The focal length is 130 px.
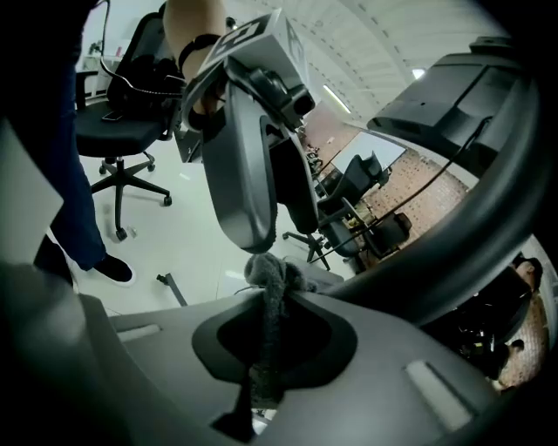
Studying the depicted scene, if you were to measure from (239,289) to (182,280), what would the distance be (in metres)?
0.325

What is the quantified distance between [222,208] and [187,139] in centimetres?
10.9

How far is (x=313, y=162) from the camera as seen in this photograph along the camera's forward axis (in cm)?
370.3

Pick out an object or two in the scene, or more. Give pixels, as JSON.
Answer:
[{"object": "grey cloth", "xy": [271, 287]}]

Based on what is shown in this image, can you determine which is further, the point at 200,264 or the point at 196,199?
the point at 196,199

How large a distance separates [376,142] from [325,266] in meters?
2.106

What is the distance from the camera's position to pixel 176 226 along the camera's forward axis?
2.300 feet

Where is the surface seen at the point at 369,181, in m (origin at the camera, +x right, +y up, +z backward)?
(0.908, 0.424, -1.160)

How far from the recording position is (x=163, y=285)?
1.582 feet

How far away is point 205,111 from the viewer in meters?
0.076

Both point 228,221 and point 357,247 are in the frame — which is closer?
point 228,221

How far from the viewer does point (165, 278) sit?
0.495 meters

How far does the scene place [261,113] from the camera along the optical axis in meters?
0.069

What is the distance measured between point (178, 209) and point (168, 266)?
40.4cm

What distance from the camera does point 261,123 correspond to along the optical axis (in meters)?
0.068

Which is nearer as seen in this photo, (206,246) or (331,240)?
(206,246)

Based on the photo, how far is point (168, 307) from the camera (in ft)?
1.451

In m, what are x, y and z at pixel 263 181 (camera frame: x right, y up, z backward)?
(-0.008, 0.020, -0.060)
